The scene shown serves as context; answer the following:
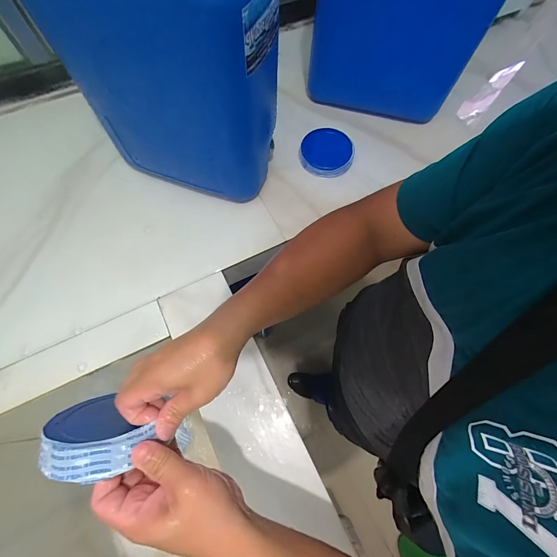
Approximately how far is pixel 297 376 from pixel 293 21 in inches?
50.95

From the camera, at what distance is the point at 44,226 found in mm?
563

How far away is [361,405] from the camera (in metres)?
0.384

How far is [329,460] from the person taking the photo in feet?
4.006

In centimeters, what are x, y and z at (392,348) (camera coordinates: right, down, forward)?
(14.0, 8.6, 35.2)

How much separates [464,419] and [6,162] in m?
0.873

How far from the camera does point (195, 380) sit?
0.893 ft

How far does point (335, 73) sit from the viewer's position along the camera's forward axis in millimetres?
638

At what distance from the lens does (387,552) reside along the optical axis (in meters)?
1.043

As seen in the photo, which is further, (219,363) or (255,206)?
(255,206)

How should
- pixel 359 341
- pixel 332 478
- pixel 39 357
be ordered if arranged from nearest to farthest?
pixel 359 341, pixel 39 357, pixel 332 478

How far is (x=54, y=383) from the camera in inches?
18.49

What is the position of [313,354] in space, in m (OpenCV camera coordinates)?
(0.170, 0.363, 1.375)

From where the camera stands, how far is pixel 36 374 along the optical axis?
47.2 cm

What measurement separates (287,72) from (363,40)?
0.340 m

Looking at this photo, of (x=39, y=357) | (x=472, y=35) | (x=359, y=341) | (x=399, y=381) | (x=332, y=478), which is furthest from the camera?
(x=332, y=478)

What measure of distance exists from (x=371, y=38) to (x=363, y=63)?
0.161 ft

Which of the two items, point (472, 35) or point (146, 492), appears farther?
point (472, 35)

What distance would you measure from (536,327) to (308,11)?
3.447 ft

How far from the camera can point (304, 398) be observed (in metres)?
1.271

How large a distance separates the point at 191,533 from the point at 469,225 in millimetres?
351

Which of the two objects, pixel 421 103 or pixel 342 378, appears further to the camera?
pixel 421 103

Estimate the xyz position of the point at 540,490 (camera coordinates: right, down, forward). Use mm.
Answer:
(159, 129, 174)
